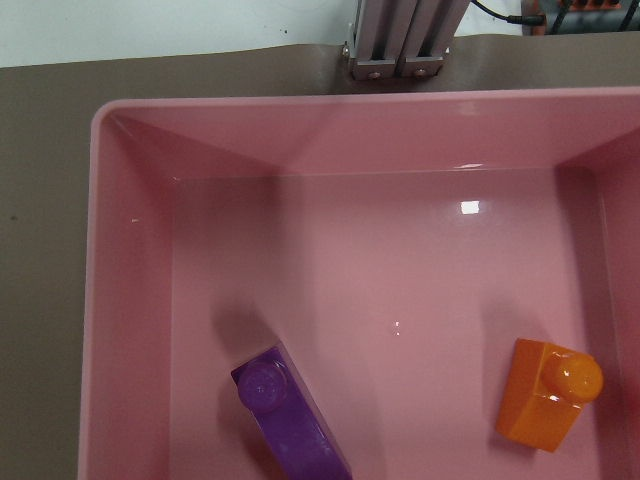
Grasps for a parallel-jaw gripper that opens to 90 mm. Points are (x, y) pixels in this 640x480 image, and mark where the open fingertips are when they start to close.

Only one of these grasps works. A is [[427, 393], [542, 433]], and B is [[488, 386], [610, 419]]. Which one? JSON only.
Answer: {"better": "B", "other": "slips"}

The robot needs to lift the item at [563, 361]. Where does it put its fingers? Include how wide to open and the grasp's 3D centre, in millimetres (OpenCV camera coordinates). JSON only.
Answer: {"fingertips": [[499, 385], [601, 403]], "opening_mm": 63, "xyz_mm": [139, 92, 282]}

